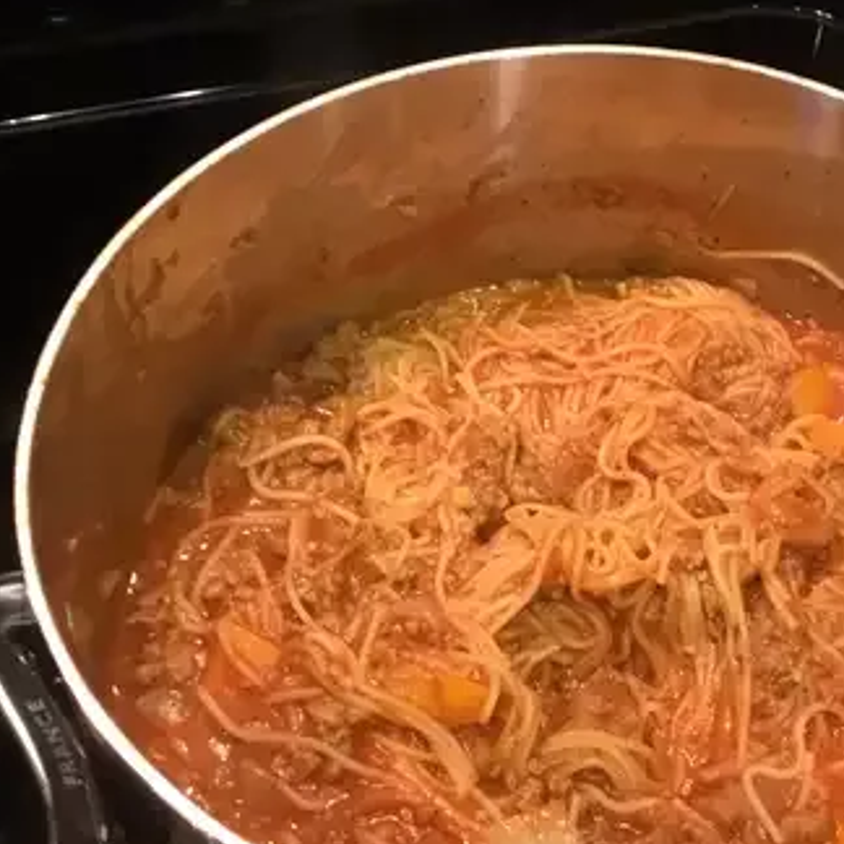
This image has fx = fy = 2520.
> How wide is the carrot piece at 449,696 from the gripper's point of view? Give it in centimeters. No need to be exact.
I'd estimate 1 cm.
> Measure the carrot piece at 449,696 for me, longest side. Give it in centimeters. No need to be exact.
I'd guess 2 cm.
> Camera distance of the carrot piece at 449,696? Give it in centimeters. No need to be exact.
Maybe 59 cm.
